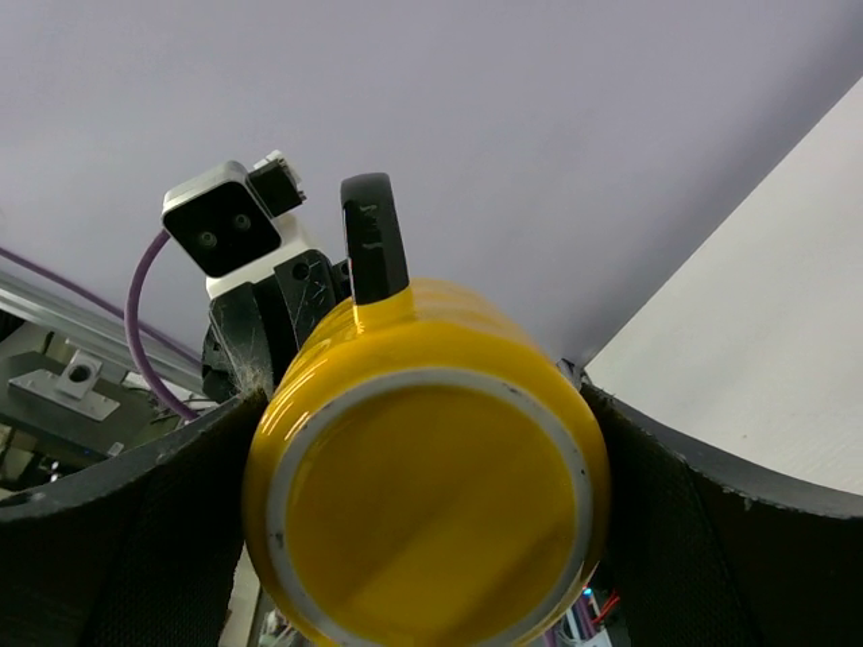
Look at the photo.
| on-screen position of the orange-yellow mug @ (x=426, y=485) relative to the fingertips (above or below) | below |
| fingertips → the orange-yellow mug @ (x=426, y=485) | 47 mm |
